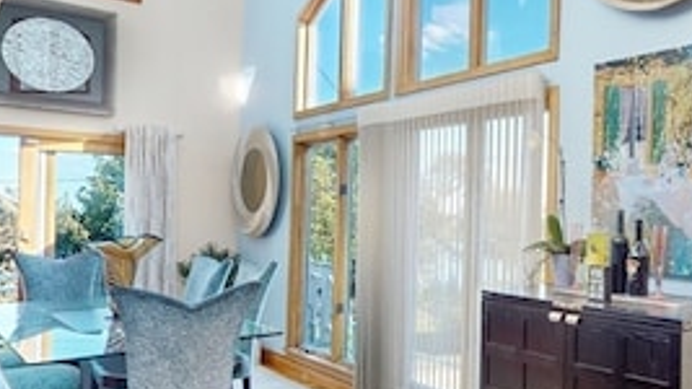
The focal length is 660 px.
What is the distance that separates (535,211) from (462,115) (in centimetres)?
84

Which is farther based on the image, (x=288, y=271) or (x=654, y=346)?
(x=288, y=271)

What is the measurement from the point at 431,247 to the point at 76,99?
3.75 metres

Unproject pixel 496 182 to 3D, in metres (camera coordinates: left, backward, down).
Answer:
(-0.82, -3.52, -0.06)

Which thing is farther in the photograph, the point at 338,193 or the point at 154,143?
the point at 154,143

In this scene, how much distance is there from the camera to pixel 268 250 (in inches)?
250

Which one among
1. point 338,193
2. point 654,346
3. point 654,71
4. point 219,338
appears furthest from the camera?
point 338,193

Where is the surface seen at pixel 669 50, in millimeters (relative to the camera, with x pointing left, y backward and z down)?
(-1333, -2526, -606)

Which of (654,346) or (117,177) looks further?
(117,177)

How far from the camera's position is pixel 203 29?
6.95 metres

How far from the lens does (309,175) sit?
19.2 feet

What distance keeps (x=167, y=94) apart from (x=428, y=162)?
11.4 ft

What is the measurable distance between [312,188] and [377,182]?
1.39 m

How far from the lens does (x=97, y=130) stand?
6.62m

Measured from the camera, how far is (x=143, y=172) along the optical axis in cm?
654

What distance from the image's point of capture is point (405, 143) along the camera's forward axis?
4.29 metres

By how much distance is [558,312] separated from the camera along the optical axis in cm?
227

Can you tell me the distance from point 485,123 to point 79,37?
4.19 metres

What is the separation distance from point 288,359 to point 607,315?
407cm

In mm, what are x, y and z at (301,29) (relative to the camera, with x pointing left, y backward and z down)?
(295, -6001, -1391)

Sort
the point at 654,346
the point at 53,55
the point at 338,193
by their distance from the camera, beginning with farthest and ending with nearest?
1. the point at 53,55
2. the point at 338,193
3. the point at 654,346

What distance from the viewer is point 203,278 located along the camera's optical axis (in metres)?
4.93

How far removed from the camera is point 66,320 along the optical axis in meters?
4.38
